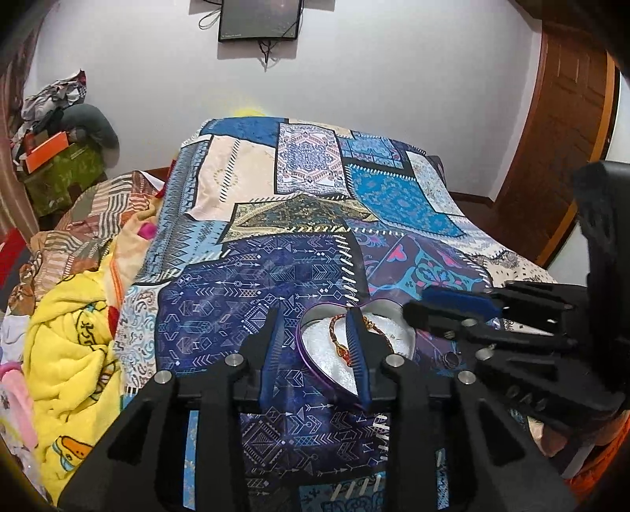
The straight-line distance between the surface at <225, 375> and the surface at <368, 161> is 645 millimetres.
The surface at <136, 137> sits 1030 millimetres from the camera.
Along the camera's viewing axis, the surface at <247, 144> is 537 millimetres out.
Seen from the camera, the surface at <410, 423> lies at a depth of 48 millimetres.
